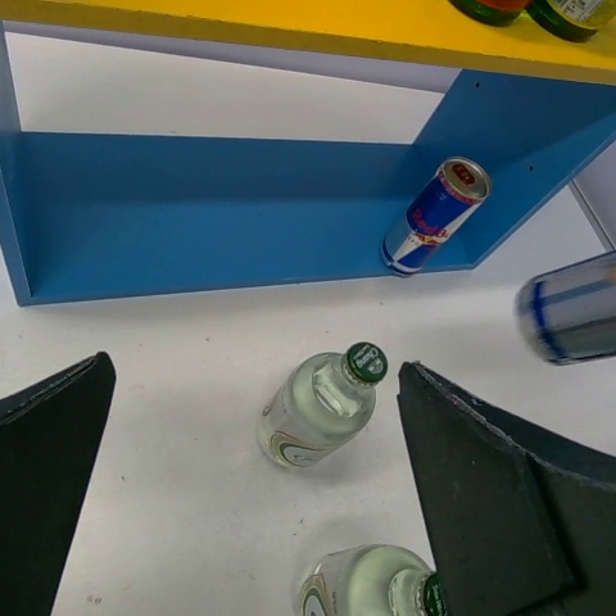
To center on the can at pixel (460, 186), the arm must translate right.
To center on the green cap at pixel (366, 358), the arm must translate right.
To center on the green bottle at pixel (574, 19), the arm must translate right.
The green cap at pixel (366, 358) appears at a camera distance of 0.307 meters.
